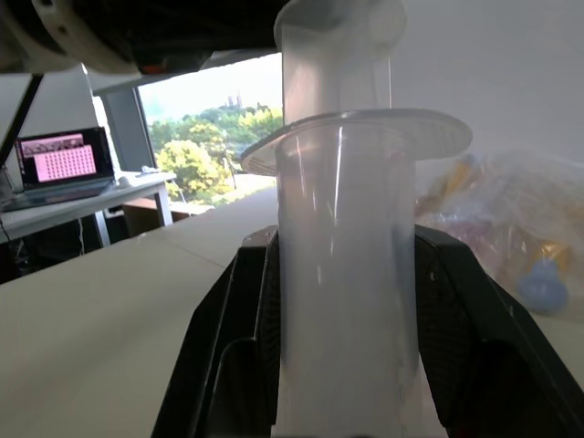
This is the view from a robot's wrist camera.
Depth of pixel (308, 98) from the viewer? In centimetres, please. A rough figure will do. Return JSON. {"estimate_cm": 9}
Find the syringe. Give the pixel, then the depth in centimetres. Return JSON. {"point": [342, 237], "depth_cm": 8}
